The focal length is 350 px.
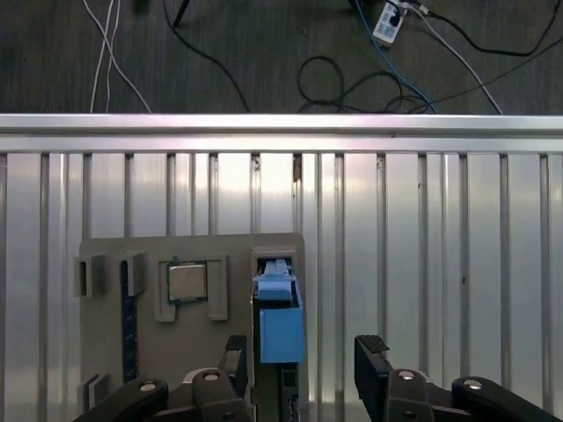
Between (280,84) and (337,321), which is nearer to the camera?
(337,321)

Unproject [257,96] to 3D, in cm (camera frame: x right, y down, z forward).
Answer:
(-7.5, -40.2, 118.2)

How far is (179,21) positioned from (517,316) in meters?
1.27

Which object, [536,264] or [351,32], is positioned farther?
[351,32]

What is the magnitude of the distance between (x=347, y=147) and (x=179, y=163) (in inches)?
6.32

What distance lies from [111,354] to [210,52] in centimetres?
110.3

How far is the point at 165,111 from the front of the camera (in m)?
1.18

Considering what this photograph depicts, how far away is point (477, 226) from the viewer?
1.096ft

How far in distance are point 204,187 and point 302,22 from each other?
3.523 feet

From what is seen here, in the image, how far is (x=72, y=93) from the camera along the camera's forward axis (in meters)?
1.18

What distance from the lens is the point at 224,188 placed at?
0.33 metres

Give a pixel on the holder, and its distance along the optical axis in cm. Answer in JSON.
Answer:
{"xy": [110, 352], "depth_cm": 31.8}

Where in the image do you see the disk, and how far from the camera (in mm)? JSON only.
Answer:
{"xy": [281, 330], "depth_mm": 170}

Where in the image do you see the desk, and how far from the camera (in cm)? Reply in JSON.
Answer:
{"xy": [422, 229], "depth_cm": 33.6}

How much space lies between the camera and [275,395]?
0.569 feet

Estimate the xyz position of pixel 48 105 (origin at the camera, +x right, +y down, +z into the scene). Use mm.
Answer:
(-784, -371, 1175)

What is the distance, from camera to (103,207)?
12.96 inches

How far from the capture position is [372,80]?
3.898 feet

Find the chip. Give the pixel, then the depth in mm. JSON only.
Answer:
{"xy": [186, 281], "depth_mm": 309}

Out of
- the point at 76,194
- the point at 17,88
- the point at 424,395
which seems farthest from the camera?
the point at 17,88

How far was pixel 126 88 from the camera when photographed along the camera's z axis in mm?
1178
